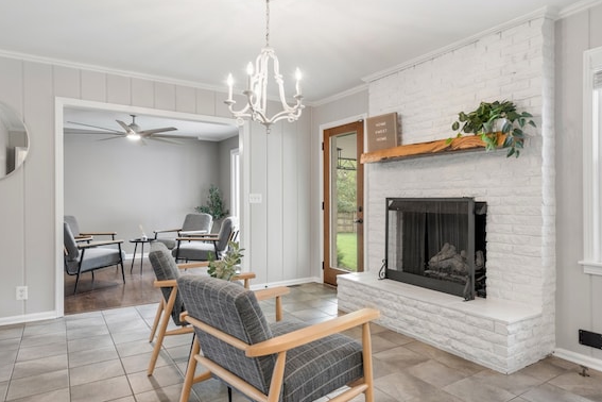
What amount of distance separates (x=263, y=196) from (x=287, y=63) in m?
1.82

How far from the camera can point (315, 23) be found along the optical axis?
3.01 meters

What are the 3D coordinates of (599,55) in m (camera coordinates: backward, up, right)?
(-2.58, 0.97, 2.00)

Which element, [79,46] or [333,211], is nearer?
[79,46]

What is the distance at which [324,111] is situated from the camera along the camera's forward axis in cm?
530

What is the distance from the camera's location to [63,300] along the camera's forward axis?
3.95 meters

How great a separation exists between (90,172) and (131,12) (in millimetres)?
5393

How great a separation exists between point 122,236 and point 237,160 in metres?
2.66

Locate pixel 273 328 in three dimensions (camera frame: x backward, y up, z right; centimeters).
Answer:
(-220, -71, -15)

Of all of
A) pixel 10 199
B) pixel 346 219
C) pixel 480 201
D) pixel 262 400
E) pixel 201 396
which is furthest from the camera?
pixel 346 219

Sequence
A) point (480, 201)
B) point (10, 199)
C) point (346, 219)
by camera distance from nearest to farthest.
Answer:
point (480, 201) → point (10, 199) → point (346, 219)

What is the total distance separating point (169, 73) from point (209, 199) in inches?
177

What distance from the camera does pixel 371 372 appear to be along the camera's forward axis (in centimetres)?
190

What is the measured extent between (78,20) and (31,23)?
0.40m

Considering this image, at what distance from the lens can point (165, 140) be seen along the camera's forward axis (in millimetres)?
6361

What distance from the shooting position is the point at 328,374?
5.80 ft

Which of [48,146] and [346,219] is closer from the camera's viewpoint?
[48,146]

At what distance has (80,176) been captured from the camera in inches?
290

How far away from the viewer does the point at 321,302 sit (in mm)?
4394

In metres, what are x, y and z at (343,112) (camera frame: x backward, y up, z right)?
(-4.99, 1.12, 0.54)

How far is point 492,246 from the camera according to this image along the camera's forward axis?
10.1 feet

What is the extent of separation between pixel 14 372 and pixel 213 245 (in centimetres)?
377

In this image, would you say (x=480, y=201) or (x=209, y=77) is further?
(x=209, y=77)
